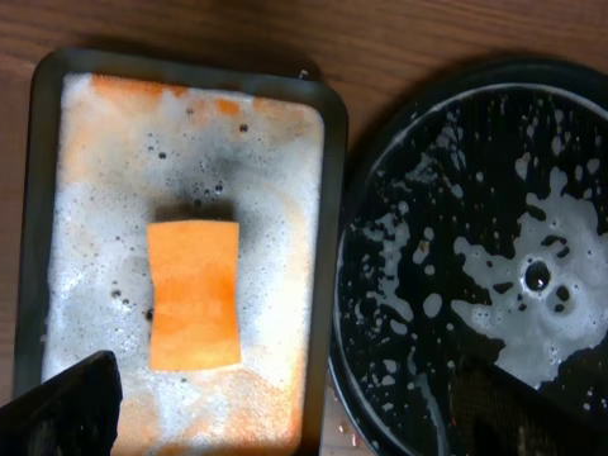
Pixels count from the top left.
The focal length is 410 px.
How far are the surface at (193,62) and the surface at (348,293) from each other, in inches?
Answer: 7.6 in
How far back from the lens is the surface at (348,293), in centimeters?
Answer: 29.3 cm
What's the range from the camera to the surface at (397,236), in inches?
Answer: 11.9 in
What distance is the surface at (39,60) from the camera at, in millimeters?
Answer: 253 mm
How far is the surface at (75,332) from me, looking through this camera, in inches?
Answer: 10.1 in
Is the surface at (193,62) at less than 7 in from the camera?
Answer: No
